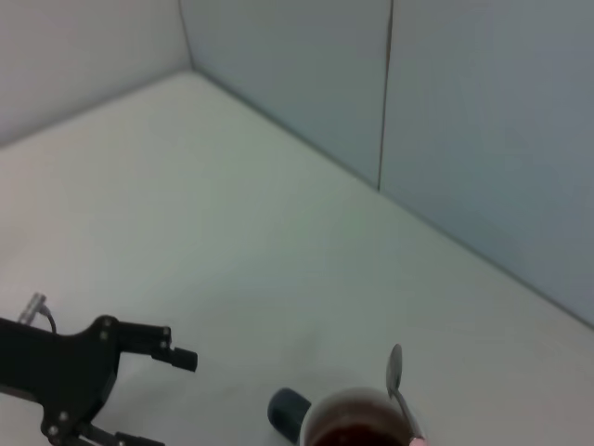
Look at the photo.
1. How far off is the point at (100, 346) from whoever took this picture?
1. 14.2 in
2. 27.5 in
1
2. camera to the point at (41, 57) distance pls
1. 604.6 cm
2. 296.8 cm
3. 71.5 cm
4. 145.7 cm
3
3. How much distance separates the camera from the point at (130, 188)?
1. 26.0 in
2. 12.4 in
1
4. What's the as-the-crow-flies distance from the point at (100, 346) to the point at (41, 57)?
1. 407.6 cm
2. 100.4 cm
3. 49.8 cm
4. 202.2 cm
3
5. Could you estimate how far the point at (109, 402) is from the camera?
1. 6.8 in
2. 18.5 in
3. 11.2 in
2
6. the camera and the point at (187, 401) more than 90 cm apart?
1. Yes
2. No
2
